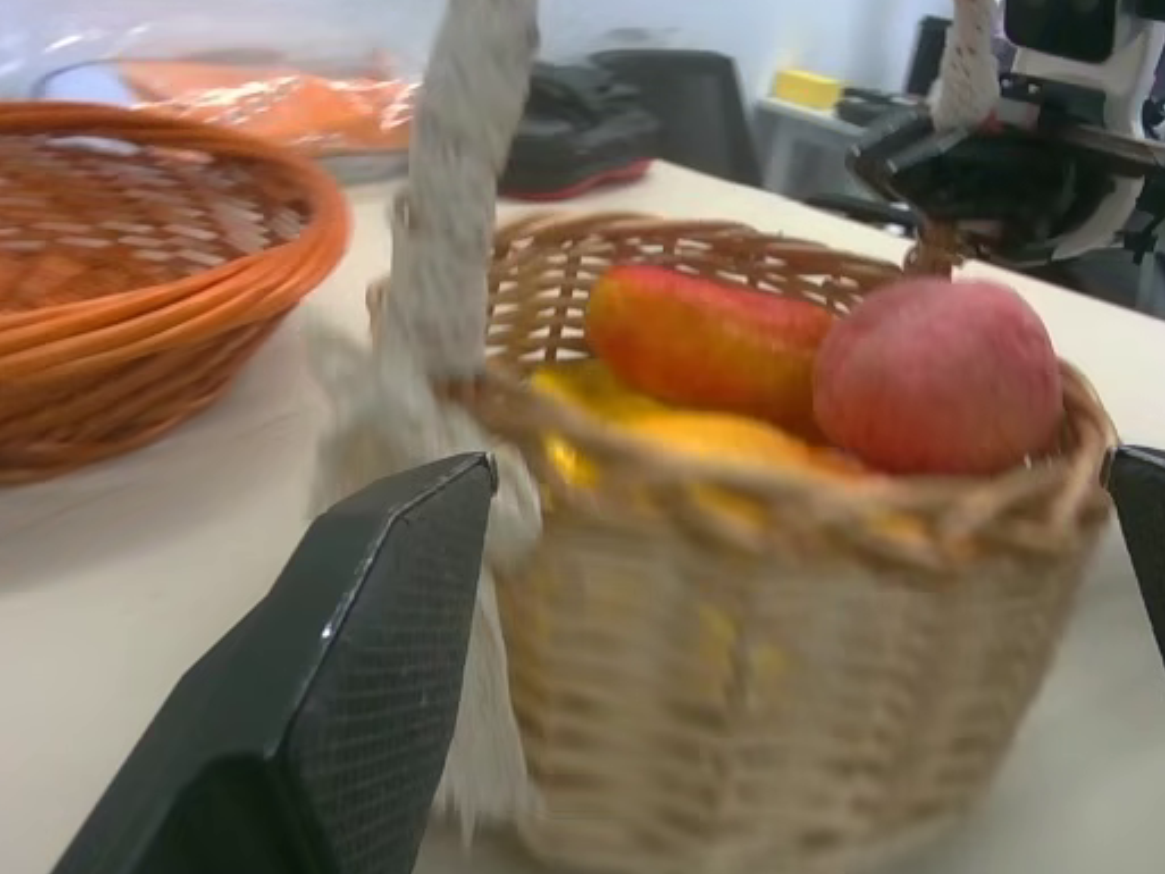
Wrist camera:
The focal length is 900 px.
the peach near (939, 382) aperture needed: 6.2 cm.
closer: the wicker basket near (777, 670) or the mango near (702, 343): The wicker basket.
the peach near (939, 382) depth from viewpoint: 22.1 cm.
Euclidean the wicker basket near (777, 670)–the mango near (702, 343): 13.4 cm.
